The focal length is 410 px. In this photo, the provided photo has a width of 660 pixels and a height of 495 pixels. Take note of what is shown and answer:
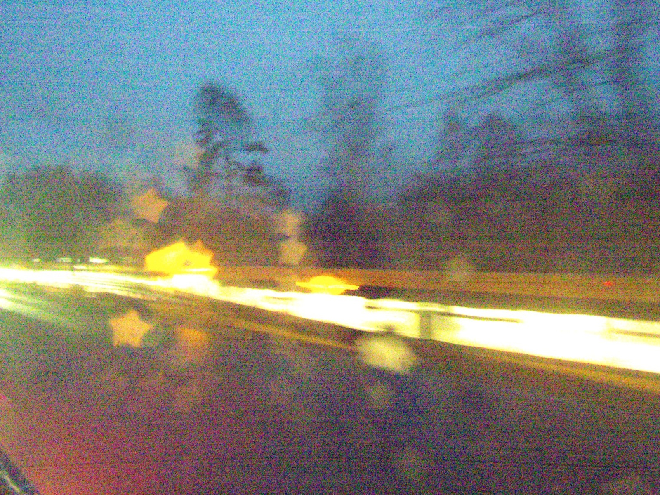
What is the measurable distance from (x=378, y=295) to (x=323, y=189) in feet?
59.1

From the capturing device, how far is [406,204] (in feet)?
183

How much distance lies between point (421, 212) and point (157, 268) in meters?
37.5

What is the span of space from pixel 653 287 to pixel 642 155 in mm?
11095

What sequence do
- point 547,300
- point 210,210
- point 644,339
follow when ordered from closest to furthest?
1. point 644,339
2. point 547,300
3. point 210,210

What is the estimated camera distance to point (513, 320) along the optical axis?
10.6 m

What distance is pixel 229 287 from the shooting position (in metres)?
18.5

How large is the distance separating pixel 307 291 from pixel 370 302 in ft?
8.39

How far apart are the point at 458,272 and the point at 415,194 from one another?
48.7m

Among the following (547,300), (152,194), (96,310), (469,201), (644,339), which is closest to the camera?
(644,339)

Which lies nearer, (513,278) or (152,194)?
(513,278)

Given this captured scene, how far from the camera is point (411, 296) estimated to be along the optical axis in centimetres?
1238

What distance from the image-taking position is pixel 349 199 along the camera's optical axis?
3203cm

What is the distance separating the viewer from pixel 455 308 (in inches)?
453

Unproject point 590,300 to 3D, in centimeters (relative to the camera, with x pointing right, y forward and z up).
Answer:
(588, 947, -117)

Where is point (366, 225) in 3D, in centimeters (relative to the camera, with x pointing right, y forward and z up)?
(262, 2930, 149)

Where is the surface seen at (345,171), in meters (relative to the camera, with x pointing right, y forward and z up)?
(1.20, 32.44, 5.78)

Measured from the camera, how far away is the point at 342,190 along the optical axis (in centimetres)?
2957

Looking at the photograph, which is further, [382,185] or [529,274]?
[382,185]

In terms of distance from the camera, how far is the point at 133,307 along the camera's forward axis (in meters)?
13.6

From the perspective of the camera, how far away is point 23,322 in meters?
8.99

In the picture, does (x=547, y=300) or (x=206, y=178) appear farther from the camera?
(x=206, y=178)

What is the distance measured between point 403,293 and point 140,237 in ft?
174
